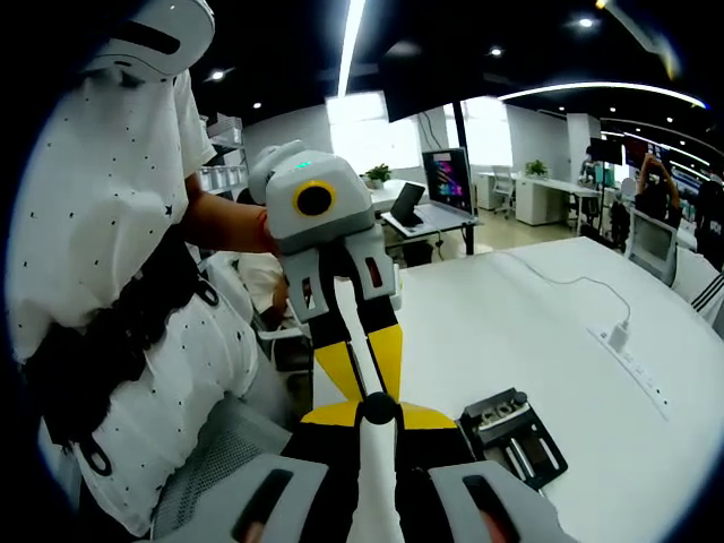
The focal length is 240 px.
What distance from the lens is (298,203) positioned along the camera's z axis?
0.458 ft

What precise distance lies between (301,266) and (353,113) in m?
4.551

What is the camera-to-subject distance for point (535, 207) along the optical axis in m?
2.903

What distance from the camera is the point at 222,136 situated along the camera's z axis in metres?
1.830

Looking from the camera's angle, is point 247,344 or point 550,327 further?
point 550,327

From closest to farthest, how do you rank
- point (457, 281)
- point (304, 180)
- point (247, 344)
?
point (304, 180) → point (247, 344) → point (457, 281)

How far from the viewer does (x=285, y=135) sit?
136.33 inches

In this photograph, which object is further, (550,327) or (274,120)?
(274,120)

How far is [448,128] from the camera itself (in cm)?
368.4

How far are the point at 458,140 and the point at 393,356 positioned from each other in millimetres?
903

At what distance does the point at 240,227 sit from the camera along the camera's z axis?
26.2 centimetres

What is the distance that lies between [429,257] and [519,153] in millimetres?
4243

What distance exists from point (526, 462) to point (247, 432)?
33.4cm

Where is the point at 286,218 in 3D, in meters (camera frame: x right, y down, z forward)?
(-0.058, -0.046, 0.148)

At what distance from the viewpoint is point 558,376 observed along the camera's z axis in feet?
0.990

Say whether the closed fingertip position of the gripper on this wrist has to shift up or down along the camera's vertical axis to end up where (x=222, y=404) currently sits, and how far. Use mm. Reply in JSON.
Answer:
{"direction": "down", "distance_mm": 73}

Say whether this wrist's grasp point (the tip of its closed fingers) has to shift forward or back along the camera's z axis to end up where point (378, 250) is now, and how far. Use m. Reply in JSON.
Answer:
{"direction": "forward", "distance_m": 0.046}

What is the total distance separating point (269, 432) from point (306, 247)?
24.4 centimetres

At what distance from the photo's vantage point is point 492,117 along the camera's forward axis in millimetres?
3569

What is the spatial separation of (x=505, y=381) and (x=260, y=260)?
0.947m

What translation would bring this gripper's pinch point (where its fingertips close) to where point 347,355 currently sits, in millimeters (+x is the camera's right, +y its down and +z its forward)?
(-19, -22, 11)

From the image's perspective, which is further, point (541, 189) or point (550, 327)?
point (541, 189)

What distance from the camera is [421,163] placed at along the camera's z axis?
13.234 feet

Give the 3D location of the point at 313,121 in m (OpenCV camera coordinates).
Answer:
(-1.054, -2.964, 3.436)

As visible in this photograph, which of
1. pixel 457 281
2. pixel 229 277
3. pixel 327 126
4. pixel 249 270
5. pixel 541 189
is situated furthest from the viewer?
pixel 327 126

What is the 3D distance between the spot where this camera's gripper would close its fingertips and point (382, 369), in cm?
1.7

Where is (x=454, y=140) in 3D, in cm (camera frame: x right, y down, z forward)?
(155.9, -283.1, 380.5)
